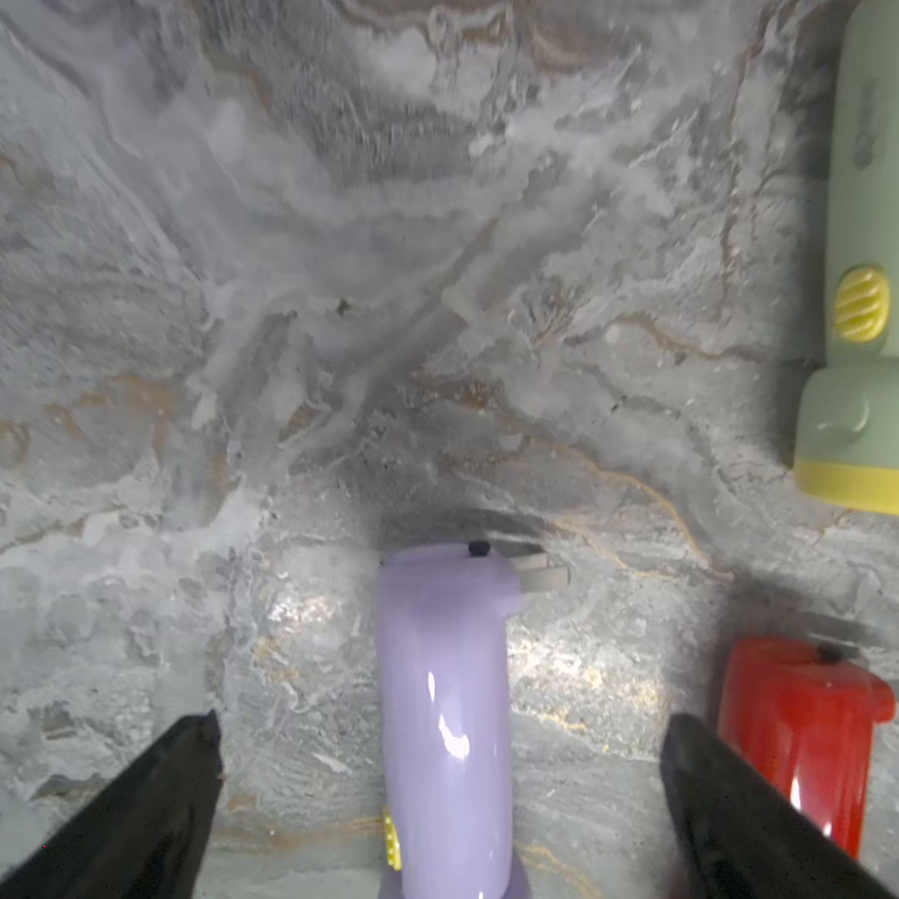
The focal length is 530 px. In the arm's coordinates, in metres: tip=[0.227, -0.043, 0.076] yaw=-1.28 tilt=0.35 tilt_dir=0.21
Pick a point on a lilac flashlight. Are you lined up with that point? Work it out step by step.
Lilac flashlight: pixel (444, 738)
Spot straight below the gripper: (436, 644)
Offset right in the picture ~ 0.002 m
Offset up in the picture ~ -0.024 m
Picture right, in the arm's axes = (cos(yaw), sin(yaw)) = (cos(-1.28), sin(-1.28)) = (0.287, -0.958)
Picture up, in the arm's axes = (-sin(yaw), cos(yaw)) = (0.958, 0.287)
Move = offset right * picture right + offset up * picture up = 0.002 * (0.287, -0.958) + (-0.024) * (0.958, 0.287) = (-0.022, -0.009) m
Target = tip + move = (0.227, -0.043) + (-0.022, -0.009) = (0.205, -0.052) m
Length of the move = sqrt((-0.022)**2 + (-0.009)**2) = 0.024 m
Lined up (within 0.02 m)? 0.024 >= 0.02, so no
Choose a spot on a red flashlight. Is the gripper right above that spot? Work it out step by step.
Red flashlight: pixel (800, 721)
Spot straight below the gripper: (436, 644)
Offset right in the picture ~ 0.098 m
Offset up in the picture ~ -0.024 m
Picture right, in the arm's axes = (cos(yaw), sin(yaw)) = (cos(-1.28), sin(-1.28)) = (0.287, -0.958)
Picture up, in the arm's axes = (-sin(yaw), cos(yaw)) = (0.958, 0.287)
Move = offset right * picture right + offset up * picture up = 0.098 * (0.287, -0.958) + (-0.024) * (0.958, 0.287) = (0.005, -0.101) m
Target = tip + move = (0.227, -0.043) + (0.005, -0.101) = (0.232, -0.144) m
Length of the move = sqrt(0.005**2 + (-0.101)**2) = 0.101 m
Lined up (within 0.02 m)? 0.101 >= 0.02, so no
